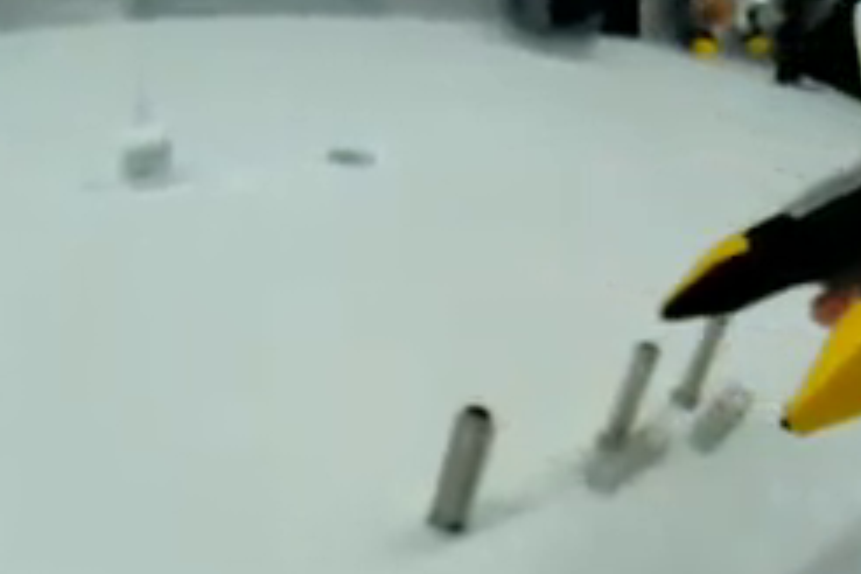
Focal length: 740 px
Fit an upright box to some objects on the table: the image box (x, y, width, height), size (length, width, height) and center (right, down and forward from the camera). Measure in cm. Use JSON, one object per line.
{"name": "metal cylinder", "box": [427, 406, 67, 126], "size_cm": [1.6, 0.6, 5.5], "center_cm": [1.0, 7.1, 26.5]}

